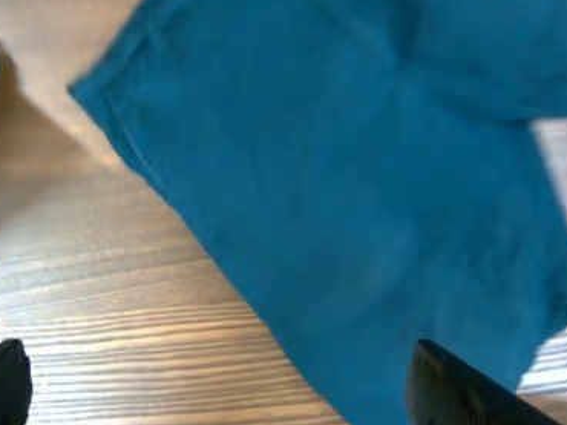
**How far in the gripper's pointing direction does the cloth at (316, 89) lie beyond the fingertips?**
34.6 cm

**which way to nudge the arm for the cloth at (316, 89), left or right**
right

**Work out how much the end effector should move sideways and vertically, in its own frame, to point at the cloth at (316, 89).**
right 7.9 cm / down 3.9 cm

